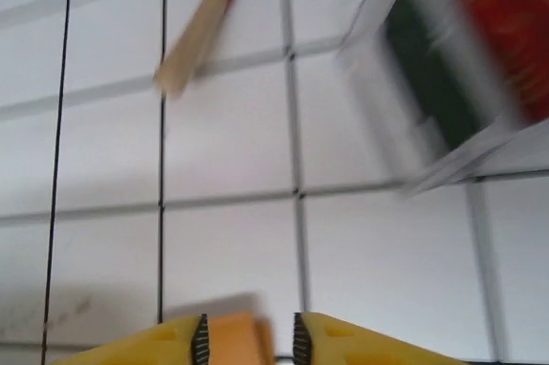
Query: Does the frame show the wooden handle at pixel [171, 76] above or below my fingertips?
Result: Above.
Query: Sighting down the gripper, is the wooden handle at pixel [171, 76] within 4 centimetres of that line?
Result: No.
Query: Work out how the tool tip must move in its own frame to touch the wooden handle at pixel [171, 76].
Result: Left 4.7 centimetres, up 3.3 centimetres and forward 17.8 centimetres.
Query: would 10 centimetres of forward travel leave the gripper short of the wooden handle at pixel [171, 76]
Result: Yes.
